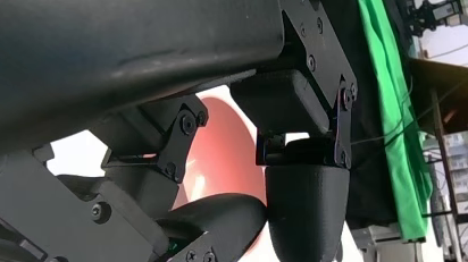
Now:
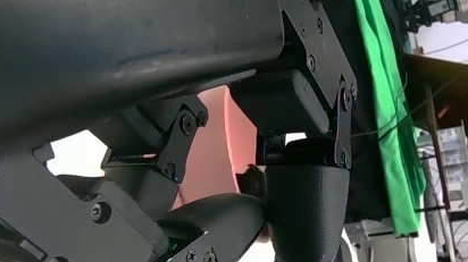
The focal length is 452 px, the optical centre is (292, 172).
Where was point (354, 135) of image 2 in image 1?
[361, 140]
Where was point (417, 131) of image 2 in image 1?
[423, 134]
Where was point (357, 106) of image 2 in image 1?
[362, 111]
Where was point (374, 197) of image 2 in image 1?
[381, 203]
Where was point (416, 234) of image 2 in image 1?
[423, 239]
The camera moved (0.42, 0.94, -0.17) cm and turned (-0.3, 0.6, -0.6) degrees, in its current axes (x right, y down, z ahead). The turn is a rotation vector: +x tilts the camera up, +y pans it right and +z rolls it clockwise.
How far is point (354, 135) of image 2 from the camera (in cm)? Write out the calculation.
In image 1: (361, 140)
Lens distortion: small
Without the rotation = (361, 140) rotated by (0.3, -0.6, 0.6) degrees = (357, 138)
Parallax in x = 357 - 354 = 3 px, too small to triangulate
Estimated depth ≈ 103.6 cm
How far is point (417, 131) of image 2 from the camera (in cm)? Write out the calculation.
In image 1: (423, 134)
Lens distortion: small
Without the rotation = (423, 134) rotated by (0.3, -0.6, 0.6) degrees = (418, 133)
Parallax in y = 133 - 131 = 2 px, too small to triangulate
Estimated depth ≈ 130.0 cm
